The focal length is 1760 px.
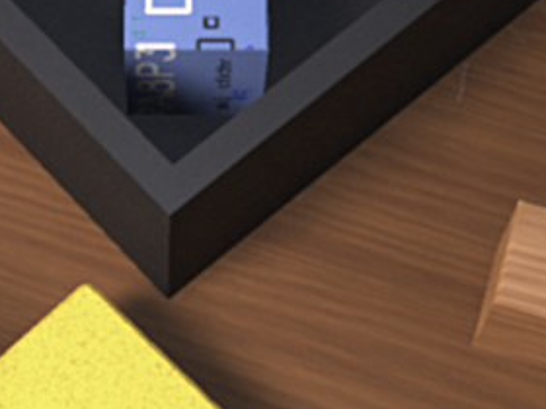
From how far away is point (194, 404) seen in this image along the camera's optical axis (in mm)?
578

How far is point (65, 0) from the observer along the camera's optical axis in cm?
68.0

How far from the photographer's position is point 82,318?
58.9 centimetres

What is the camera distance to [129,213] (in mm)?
601

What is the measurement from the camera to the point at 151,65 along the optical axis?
2.053 ft

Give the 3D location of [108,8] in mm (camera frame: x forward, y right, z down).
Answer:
(680, -63, -76)

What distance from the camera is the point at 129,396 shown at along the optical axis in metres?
0.58

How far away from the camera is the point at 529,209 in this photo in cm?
60.7

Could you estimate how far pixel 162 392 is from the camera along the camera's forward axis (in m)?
0.58

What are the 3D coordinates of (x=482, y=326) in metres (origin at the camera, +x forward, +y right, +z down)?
(0.612, 0.071, 0.042)

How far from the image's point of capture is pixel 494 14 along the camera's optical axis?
66.5 centimetres
